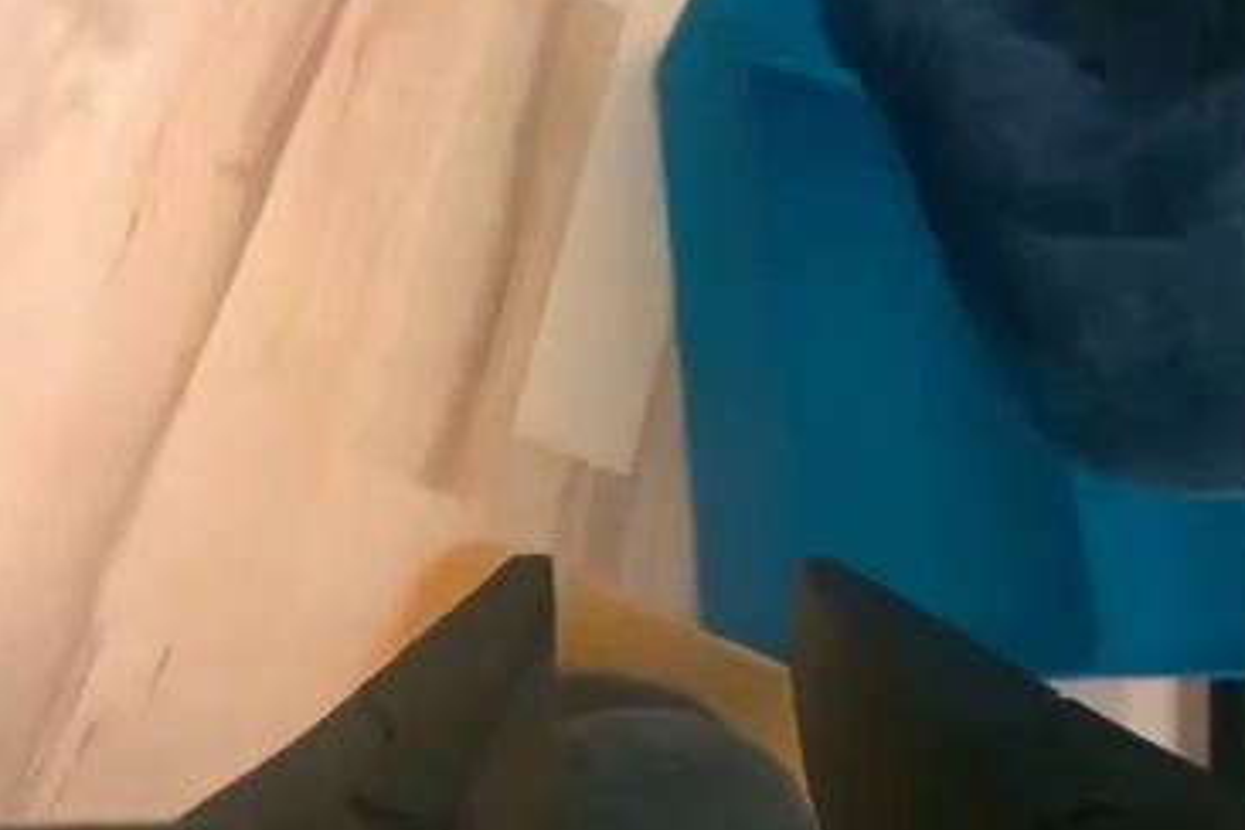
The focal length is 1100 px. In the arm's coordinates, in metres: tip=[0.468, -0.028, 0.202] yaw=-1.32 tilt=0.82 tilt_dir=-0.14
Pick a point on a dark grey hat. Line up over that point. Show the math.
Dark grey hat: at (1226, 100)
Spot straight below the gripper: (319, 758)
Offset right in the image ≈ 0.178 m
Offset up in the image ≈ 0.150 m
Image right, in the arm's axes = (cos(yaw), sin(yaw)) = (cos(-1.32), sin(-1.32)) = (0.248, -0.969)
Image up, in the arm's axes = (-sin(yaw), cos(yaw)) = (0.969, 0.248)
Move = offset right × image right + offset up × image up = 0.178 × (0.248, -0.969) + 0.150 × (0.969, 0.248) = (0.189, -0.135) m
New position = tip + move = (0.468, -0.028) + (0.189, -0.135) = (0.657, -0.163) m
Distance to move = √(0.189² + (-0.135)²) = 0.232 m
Lined up to begin with (within 0.02 m)? 0.232 ≥ 0.02, so no
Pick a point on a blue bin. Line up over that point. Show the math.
Blue bin: at (872, 457)
Spot straight below the gripper: (319, 758)
Offset right in the image ≈ 0.185 m
Offset up in the image ≈ 0.110 m
Image right, in the arm's axes = (cos(yaw), sin(yaw)) = (cos(-1.32), sin(-1.32)) = (0.248, -0.969)
Image up, in the arm's axes = (-sin(yaw), cos(yaw)) = (0.969, 0.248)
Move = offset right × image right + offset up × image up = 0.185 × (0.248, -0.969) + 0.110 × (0.969, 0.248) = (0.152, -0.152) m
New position = tip + move = (0.468, -0.028) + (0.152, -0.152) = (0.620, -0.180) m
Distance to move = √(0.152² + (-0.152)²) = 0.215 m
Lined up to begin with (within 0.02 m)? 0.215 ≥ 0.02, so no
